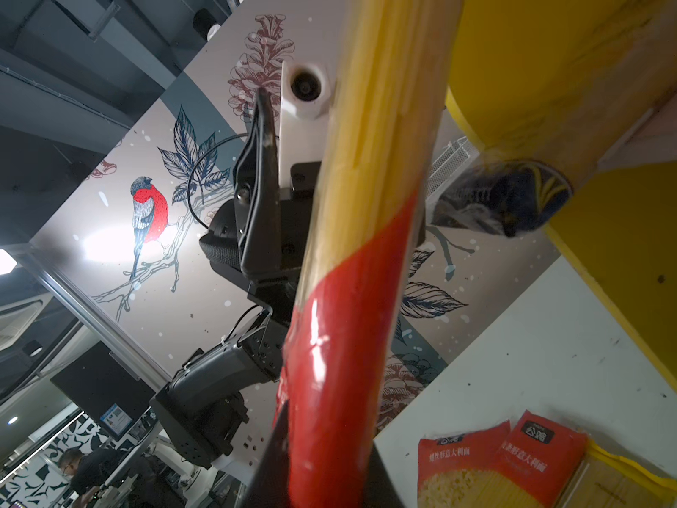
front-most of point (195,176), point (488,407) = point (488,407)
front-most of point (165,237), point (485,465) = point (485,465)
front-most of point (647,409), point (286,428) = point (286,428)
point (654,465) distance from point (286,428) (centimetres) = 52.1
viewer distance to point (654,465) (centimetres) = 36.6
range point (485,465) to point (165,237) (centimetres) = 78.2
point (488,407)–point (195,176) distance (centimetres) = 79.6
